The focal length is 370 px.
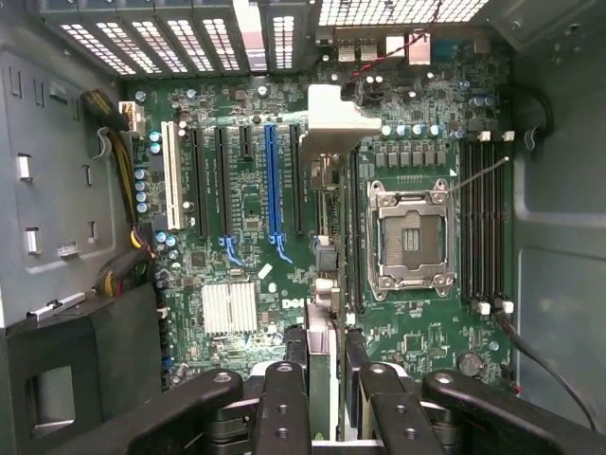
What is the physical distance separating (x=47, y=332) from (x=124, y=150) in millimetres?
153

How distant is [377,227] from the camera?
0.313m

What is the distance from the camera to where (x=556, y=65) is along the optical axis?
26.4 centimetres

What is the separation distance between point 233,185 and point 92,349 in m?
0.160

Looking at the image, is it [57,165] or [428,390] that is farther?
[57,165]

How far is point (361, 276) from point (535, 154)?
16.9 cm

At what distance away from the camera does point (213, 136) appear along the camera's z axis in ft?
1.004

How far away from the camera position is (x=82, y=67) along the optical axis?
0.247 metres

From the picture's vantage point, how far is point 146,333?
271mm

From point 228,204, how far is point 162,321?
115mm

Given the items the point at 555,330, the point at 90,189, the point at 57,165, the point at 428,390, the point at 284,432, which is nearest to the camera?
the point at 284,432

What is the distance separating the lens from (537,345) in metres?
0.299

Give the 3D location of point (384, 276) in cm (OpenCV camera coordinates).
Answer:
(7.0, 3.7, 31.5)

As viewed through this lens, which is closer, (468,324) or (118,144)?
(118,144)

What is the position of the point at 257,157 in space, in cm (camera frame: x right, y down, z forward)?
(-3.7, -6.1, 30.9)

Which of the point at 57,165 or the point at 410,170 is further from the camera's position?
the point at 410,170

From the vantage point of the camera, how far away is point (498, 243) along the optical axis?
1.038 ft

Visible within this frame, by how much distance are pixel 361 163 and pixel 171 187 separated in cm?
15.5

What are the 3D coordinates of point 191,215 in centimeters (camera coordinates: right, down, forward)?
(-9.1, -1.4, 30.9)

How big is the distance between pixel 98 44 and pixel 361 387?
252 millimetres

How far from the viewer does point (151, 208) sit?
0.307m

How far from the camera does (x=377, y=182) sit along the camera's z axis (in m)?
0.313

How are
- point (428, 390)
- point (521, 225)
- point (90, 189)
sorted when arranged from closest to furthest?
point (428, 390), point (90, 189), point (521, 225)
